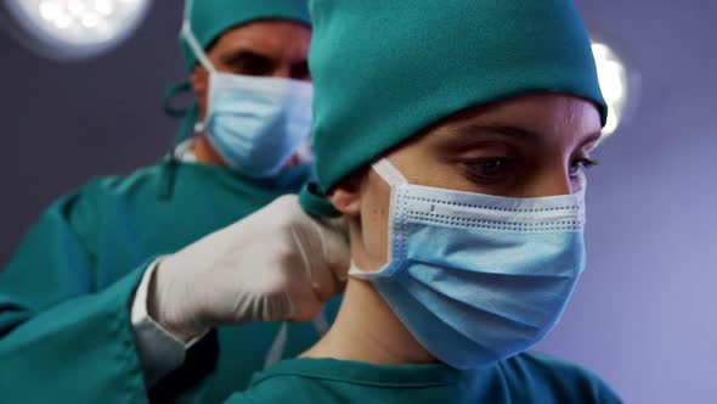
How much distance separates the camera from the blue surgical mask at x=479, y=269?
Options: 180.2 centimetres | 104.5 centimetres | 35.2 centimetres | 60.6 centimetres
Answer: 60.6 centimetres
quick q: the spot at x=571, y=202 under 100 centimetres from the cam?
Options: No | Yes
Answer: Yes
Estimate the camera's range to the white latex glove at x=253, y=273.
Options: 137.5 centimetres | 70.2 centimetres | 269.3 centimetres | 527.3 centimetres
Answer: 70.2 centimetres
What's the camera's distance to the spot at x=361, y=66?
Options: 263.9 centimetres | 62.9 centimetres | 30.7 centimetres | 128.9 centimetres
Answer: 62.9 centimetres
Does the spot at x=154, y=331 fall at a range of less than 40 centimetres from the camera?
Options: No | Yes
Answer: No
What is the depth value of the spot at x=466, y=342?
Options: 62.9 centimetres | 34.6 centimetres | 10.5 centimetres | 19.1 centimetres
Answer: 62.9 centimetres
